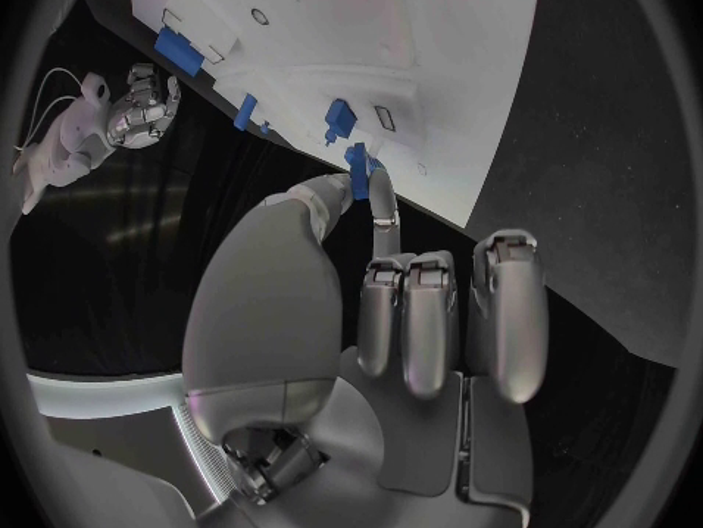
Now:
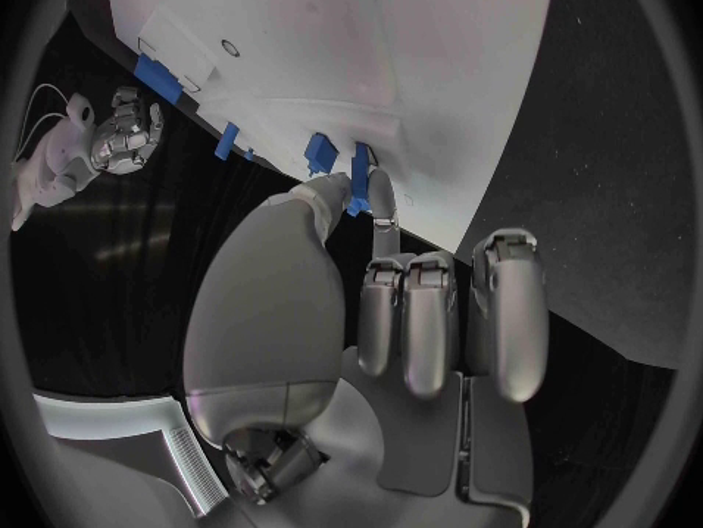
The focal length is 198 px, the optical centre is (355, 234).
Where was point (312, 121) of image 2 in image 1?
[334, 87]
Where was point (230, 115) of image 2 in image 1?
[248, 87]
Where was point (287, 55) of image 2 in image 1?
[316, 22]
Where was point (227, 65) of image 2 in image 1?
[251, 36]
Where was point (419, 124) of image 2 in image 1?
[434, 88]
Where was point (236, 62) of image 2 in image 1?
[262, 32]
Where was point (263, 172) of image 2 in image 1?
[276, 150]
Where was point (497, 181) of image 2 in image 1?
[505, 146]
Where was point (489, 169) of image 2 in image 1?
[497, 132]
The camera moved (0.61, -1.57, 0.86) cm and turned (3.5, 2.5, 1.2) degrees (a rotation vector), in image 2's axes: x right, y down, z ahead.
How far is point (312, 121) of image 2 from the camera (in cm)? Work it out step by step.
In image 1: (334, 87)
Lens distortion: too large to triangulate
Depth: about 12.4 cm
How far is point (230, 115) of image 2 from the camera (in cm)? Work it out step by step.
In image 1: (248, 87)
Lens distortion: too large to triangulate
Depth: about 17.5 cm
